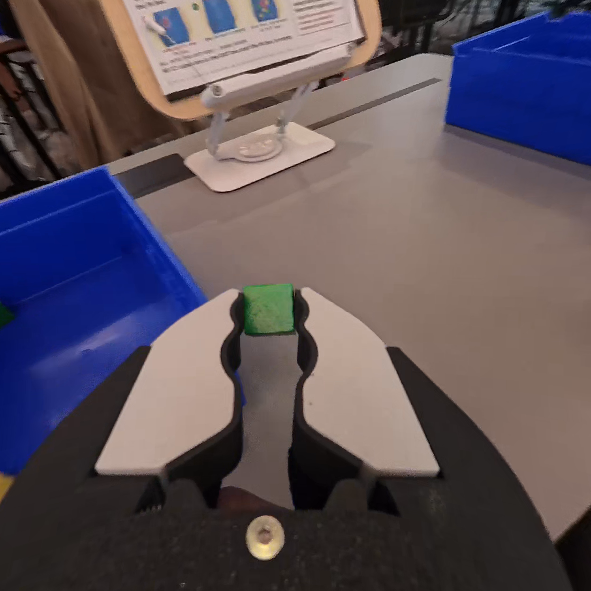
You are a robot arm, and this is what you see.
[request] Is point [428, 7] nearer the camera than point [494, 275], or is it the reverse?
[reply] That's point [494, 275].
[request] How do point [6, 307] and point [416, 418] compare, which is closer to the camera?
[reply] Point [416, 418] is nearer the lens.
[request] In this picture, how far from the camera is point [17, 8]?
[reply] It's roughly 114.9 cm from the lens.
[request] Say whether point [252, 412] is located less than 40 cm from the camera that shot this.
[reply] yes
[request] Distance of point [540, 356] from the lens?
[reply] Close to 26.4 cm.
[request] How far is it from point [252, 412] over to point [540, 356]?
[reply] Just about 23.0 cm.
